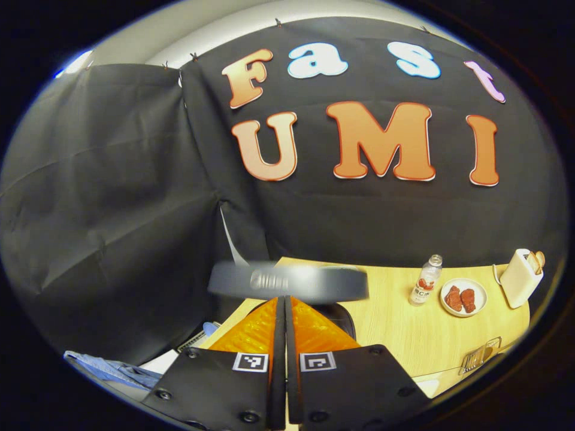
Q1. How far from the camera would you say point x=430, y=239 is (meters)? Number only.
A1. 0.571

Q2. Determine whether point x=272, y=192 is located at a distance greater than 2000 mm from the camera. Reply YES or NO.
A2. NO.

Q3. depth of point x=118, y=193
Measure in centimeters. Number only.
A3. 51.6

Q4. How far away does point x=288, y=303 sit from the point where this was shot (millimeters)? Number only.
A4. 128

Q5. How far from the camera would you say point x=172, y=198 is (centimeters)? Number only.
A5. 76.7

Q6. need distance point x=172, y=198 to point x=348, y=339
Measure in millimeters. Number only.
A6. 904

